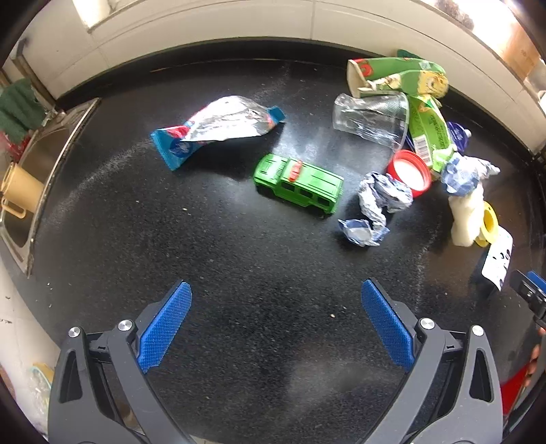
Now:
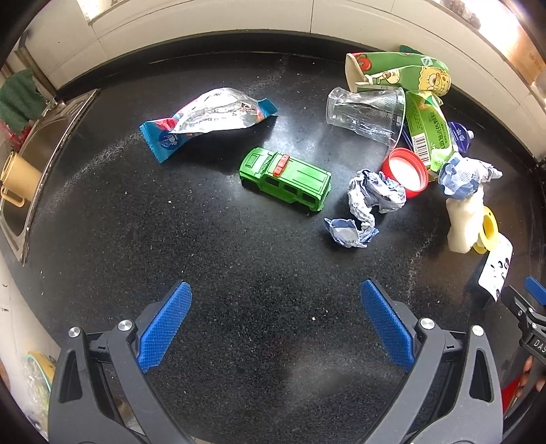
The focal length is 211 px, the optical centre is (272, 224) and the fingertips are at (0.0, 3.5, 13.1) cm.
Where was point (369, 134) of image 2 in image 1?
[374, 138]
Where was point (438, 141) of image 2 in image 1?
[438, 142]
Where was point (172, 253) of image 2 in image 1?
[190, 260]
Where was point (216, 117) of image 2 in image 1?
[226, 125]
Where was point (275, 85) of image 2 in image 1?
[280, 92]
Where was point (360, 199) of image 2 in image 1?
[371, 200]
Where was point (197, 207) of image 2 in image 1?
[213, 214]
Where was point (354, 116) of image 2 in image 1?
[360, 122]
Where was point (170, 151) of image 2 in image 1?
[182, 159]
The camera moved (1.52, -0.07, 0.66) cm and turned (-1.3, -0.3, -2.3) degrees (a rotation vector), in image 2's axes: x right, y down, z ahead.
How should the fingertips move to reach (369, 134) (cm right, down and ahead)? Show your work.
In image 1: (374, 138)
Lens distortion: too large to triangulate
Estimated depth ≈ 17.9 cm
Right of the camera ≈ 9.5 cm
Down from the camera ≈ -8.9 cm
Offset = (right, down, depth) − fingertips = (9.5, -8.9, 17.9) − (0.0, 3.5, 13.1) = (9.5, -12.4, 4.8) cm
If I closed now, would that point be between the fingertips? no
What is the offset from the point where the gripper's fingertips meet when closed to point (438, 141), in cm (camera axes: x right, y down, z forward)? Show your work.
In image 1: (438, 142)
Lens distortion: too large to triangulate
Estimated depth ≈ 16.1 cm
Right of the camera ≈ 17.8 cm
Down from the camera ≈ -8.9 cm
Offset = (right, down, depth) − fingertips = (17.8, -8.9, 16.1) − (0.0, 3.5, 13.1) = (17.8, -12.4, 3.0) cm
If I closed now, would that point be between the fingertips? no
